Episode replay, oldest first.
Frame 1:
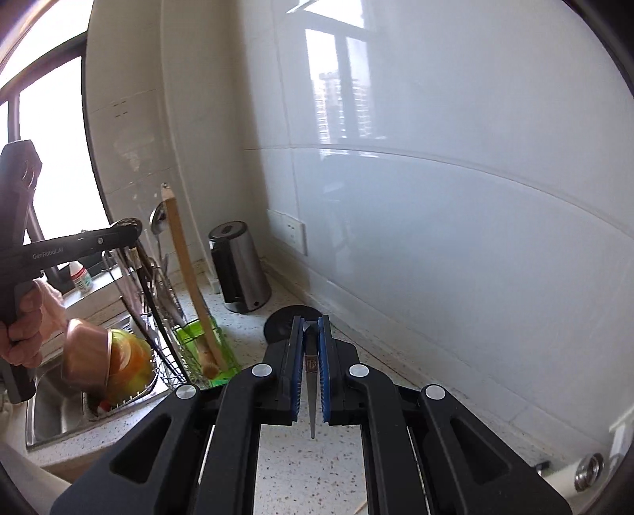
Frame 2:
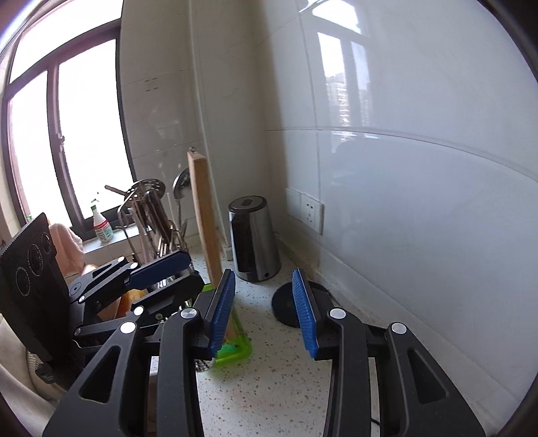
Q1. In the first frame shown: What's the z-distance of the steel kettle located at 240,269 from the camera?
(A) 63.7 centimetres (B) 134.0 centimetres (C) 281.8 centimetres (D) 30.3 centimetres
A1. (A)

